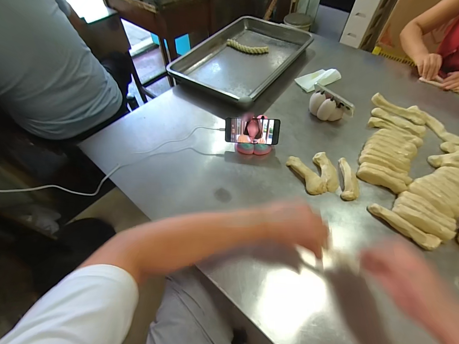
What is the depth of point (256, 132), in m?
0.64
